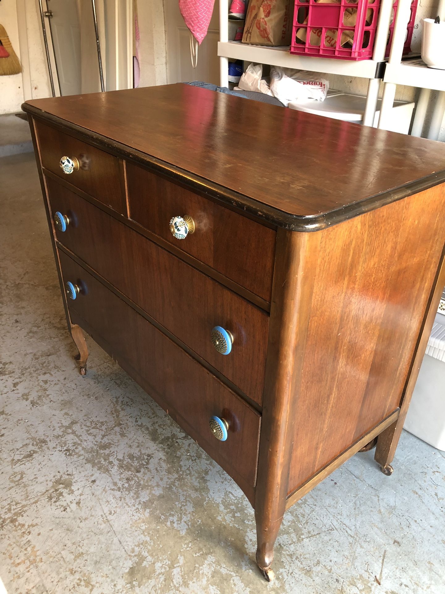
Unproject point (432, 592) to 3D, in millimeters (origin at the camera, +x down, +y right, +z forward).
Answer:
(638, 453, 1023)

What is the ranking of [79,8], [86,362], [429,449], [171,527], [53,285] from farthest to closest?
[79,8] → [53,285] → [86,362] → [429,449] → [171,527]

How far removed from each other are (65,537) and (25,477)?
0.24 metres

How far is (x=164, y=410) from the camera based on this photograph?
1236 millimetres

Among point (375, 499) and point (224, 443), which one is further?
point (375, 499)

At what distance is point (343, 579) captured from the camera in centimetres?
105

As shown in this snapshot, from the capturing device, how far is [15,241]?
2.63 meters

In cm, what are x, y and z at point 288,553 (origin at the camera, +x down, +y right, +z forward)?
(60, 15, 111)

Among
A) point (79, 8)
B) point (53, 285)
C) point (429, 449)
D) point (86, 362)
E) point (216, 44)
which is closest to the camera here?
point (429, 449)

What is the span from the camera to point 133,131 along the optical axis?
3.27ft

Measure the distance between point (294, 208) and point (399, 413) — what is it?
74 centimetres

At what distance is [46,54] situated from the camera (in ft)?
13.9

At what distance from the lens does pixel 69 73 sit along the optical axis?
4.30m

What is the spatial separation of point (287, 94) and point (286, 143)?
3.37ft

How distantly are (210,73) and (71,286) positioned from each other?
75.7 inches

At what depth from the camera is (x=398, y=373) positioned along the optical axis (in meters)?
1.07

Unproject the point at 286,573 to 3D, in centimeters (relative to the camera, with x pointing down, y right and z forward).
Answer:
(62, 14, 107)

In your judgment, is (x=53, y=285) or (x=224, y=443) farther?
(x=53, y=285)

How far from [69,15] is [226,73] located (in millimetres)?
2653

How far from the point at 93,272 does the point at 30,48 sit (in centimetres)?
420

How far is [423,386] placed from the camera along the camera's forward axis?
52.4 inches

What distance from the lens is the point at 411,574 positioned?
1060 mm

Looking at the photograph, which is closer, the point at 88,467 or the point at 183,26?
the point at 88,467
